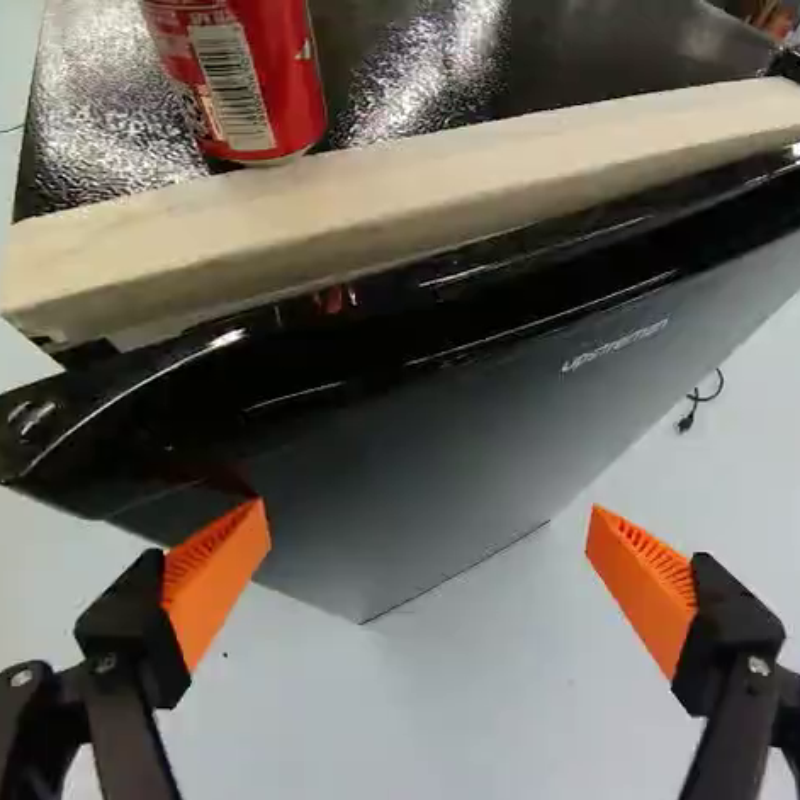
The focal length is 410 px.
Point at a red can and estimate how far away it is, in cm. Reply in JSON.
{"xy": [238, 58], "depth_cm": 13.7}
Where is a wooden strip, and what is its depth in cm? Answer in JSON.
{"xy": [231, 242], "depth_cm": 14.6}
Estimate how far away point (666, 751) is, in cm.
72.6
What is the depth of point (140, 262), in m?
0.14
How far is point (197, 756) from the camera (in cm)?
64.8
